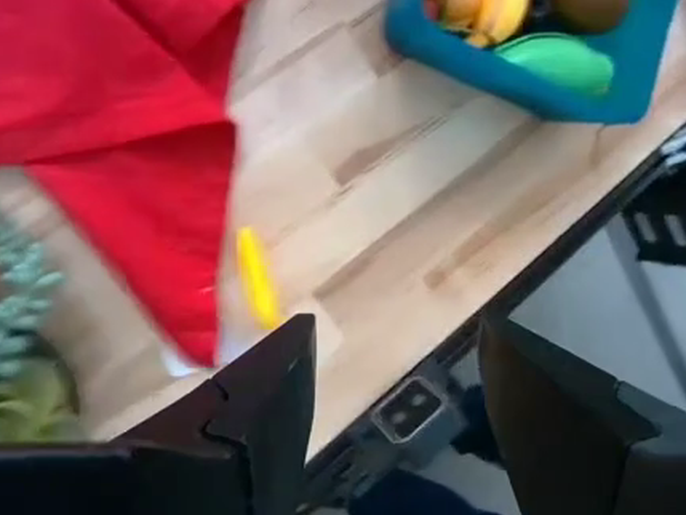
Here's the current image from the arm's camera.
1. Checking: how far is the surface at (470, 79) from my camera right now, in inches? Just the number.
13.8
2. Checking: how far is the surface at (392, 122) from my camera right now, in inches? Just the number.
13.9
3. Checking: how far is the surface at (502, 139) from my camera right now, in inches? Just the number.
15.2
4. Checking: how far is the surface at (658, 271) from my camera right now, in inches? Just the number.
67.1
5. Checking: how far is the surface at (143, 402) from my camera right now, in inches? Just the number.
12.6
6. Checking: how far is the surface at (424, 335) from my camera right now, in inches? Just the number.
15.1
